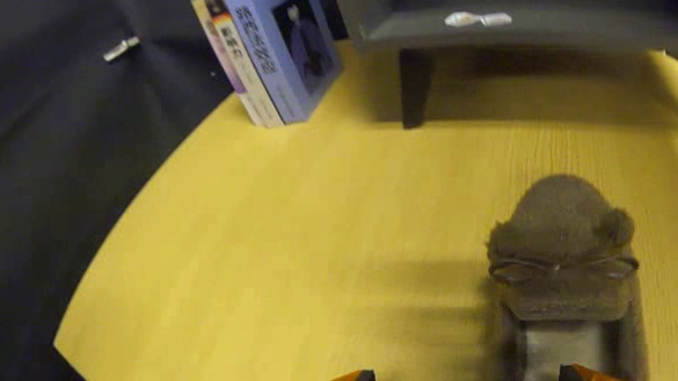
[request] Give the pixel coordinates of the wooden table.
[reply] column 272, row 251
